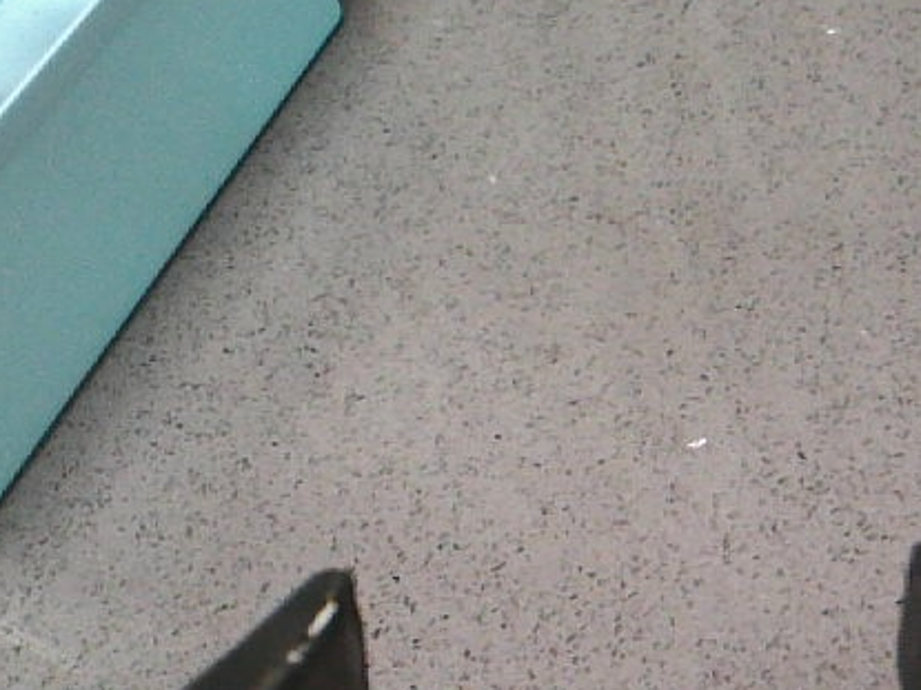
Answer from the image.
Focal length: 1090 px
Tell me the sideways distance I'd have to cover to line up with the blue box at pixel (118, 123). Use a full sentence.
The lateral shift required before the jaws line up with the blue box at pixel (118, 123) is 194 millimetres to the left.
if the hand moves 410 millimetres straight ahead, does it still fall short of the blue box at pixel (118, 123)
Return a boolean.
False
